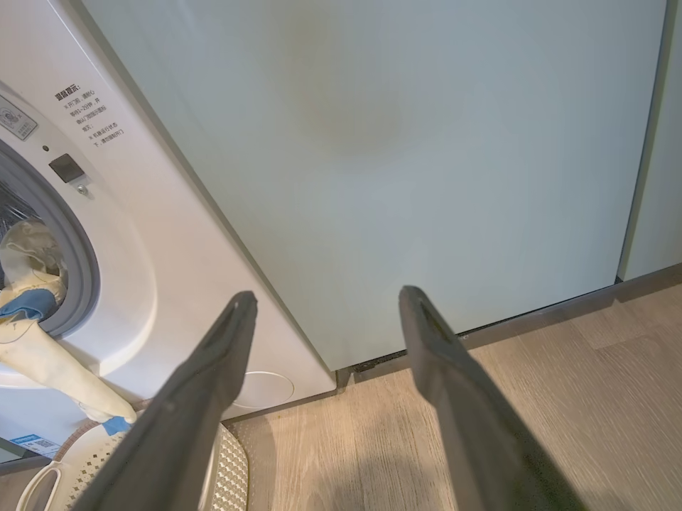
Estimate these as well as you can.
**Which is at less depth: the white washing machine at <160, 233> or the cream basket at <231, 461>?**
The white washing machine is the nearer one.

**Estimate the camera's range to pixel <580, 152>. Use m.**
Roughly 0.344 meters.

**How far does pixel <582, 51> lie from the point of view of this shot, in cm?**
28.3 centimeters, roughly.

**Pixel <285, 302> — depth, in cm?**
I'd say 41.8 centimeters.

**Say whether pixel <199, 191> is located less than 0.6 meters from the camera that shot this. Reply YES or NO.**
YES

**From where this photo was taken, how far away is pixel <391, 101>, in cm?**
I'd estimate 28.8 centimeters.

